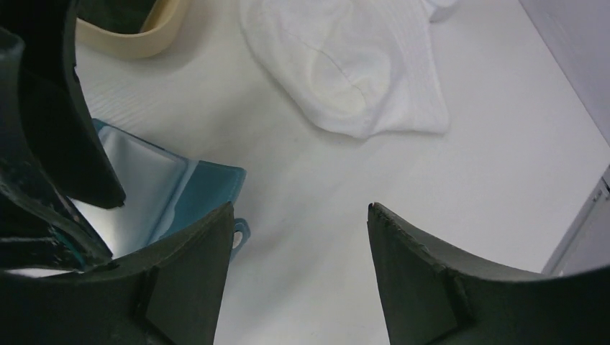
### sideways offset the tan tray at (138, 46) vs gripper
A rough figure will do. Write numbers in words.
Left twelve centimetres

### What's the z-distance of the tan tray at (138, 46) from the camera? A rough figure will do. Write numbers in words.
Twenty-three centimetres

